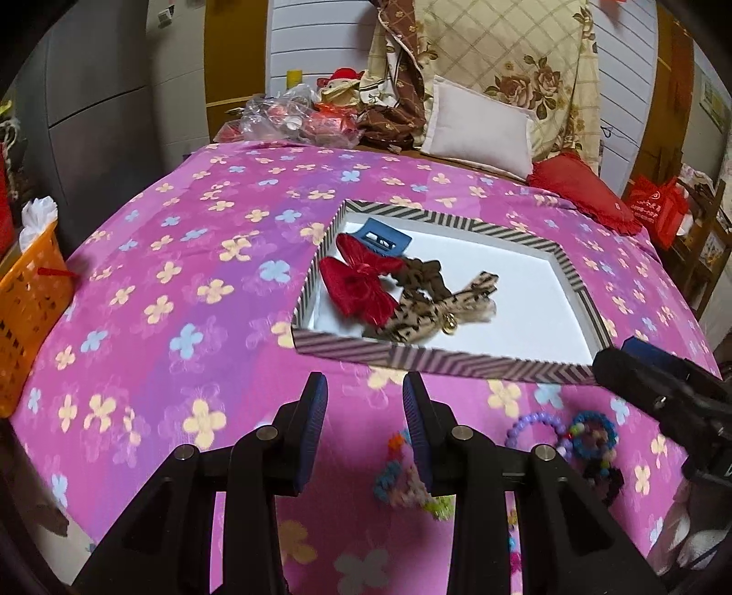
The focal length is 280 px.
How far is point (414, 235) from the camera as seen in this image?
1.227 feet

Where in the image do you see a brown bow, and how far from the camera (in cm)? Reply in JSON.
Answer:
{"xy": [423, 270], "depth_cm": 28.4}

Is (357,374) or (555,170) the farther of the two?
(555,170)

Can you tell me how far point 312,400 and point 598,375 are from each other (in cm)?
12.3

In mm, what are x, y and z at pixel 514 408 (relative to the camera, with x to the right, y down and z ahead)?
(131, 89, 213)

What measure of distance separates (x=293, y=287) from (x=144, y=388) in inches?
7.38

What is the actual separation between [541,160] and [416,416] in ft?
3.829

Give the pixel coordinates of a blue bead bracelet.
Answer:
(593, 435)

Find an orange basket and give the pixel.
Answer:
(28, 311)

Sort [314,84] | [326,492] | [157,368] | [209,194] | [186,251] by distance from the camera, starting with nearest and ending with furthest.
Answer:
[326,492]
[157,368]
[186,251]
[209,194]
[314,84]

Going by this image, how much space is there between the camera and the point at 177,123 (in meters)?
1.023

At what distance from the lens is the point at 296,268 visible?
1.031 ft

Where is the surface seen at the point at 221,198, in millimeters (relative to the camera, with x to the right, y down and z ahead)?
(-265, -199, 438)

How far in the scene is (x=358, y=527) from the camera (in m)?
0.145

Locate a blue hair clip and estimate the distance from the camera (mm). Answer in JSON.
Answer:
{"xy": [382, 240], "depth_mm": 326}

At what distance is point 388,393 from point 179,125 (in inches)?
66.63

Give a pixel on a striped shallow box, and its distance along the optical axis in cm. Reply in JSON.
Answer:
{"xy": [435, 359], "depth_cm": 21.4}

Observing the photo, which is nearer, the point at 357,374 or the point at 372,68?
the point at 357,374

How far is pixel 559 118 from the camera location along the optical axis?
2.284ft

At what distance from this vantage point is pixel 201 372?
0.696 feet

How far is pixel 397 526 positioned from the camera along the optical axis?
146mm

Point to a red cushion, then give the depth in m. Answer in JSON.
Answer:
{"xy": [577, 187], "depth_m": 0.624}

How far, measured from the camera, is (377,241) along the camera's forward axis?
13.13 inches
